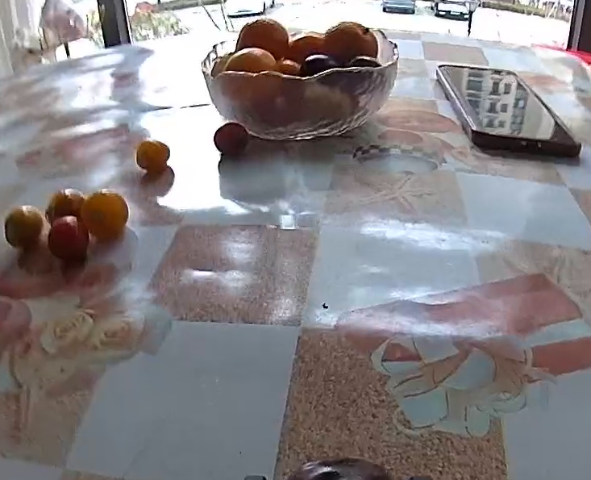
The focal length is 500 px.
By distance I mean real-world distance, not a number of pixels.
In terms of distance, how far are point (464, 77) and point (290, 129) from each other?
18.3 centimetres

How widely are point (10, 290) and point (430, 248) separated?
19.0 cm

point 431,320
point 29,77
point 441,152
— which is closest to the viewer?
point 431,320

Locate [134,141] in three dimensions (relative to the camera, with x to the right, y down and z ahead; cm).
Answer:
(-11.0, -7.2, 32.7)

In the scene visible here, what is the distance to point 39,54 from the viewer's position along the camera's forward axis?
4.878ft

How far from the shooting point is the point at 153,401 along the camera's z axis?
14.7cm

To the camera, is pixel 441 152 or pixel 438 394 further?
pixel 441 152

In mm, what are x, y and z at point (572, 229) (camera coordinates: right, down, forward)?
(132, -12, 214)

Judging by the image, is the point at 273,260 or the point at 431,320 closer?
the point at 431,320

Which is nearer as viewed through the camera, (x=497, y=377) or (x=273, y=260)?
(x=497, y=377)

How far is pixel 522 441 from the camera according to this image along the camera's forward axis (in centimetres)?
12.5

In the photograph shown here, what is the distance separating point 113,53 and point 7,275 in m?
0.491

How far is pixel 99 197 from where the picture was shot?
0.728 ft

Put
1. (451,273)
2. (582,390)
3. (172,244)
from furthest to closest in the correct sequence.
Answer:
(172,244) → (451,273) → (582,390)

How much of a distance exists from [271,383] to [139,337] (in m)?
0.055

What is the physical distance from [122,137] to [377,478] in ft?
1.006

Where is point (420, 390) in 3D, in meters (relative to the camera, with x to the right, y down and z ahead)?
(0.038, 0.045, 0.144)

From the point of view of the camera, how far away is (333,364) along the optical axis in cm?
15.5

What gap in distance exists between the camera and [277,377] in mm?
152

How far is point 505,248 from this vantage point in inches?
7.97

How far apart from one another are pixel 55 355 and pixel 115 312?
29mm

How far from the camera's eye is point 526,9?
2.632m

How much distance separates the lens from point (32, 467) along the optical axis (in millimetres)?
129
